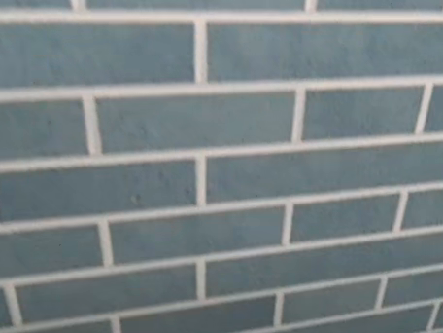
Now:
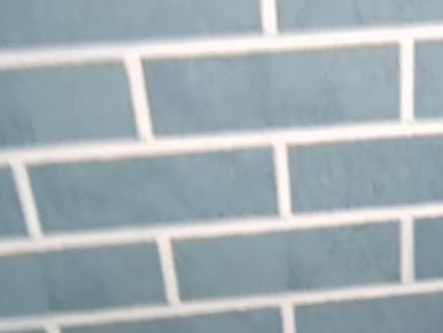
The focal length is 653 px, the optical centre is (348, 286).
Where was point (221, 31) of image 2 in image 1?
out of view
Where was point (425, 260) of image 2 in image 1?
out of view
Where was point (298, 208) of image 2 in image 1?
out of view
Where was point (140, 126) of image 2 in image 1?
out of view
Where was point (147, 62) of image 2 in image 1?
out of view
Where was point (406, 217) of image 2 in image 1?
out of view
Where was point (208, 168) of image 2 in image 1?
out of view
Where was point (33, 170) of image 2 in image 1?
out of view
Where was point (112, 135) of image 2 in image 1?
out of view
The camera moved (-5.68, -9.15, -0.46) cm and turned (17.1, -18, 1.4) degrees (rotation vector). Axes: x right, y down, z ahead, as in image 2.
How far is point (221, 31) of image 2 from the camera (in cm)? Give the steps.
In image 1: out of view, so can't triangulate
Depth by eye ~ 29.8 cm
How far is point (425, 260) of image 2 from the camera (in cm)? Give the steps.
In image 1: out of view, so can't triangulate
Depth by eye ~ 35.6 cm
